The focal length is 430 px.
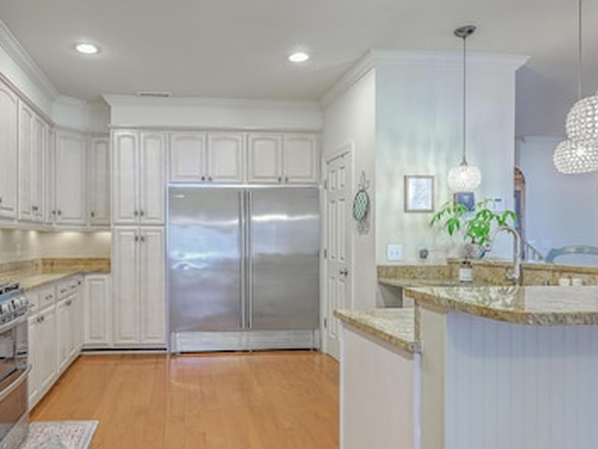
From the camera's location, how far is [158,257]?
4177mm

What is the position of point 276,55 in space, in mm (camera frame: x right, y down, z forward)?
(-225, -1325, 3465)

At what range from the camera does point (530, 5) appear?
10.1 feet

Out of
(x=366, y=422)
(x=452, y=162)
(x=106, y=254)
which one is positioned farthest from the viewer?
(x=106, y=254)

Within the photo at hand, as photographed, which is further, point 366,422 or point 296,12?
point 296,12

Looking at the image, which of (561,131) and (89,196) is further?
(561,131)

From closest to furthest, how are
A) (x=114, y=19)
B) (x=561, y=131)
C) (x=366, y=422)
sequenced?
(x=366, y=422), (x=114, y=19), (x=561, y=131)

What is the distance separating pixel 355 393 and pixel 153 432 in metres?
1.48

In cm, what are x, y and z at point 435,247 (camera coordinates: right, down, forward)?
(102, 19, 371)

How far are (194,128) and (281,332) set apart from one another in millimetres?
2296

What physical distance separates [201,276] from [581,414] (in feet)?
11.1

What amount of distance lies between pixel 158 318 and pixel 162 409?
1.45 m

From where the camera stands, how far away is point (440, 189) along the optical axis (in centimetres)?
374

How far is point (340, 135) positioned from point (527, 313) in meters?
3.34

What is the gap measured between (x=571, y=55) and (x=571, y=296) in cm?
327

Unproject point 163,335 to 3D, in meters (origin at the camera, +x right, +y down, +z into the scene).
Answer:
(-1.40, 1.14, 4.15)

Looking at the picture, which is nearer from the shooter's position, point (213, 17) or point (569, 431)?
point (569, 431)

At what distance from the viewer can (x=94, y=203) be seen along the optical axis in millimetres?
4301

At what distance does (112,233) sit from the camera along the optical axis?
4045 millimetres

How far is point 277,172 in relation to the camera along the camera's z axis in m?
4.55

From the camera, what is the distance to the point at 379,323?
161cm

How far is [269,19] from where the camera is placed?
2.91m

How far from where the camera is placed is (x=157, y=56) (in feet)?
10.8
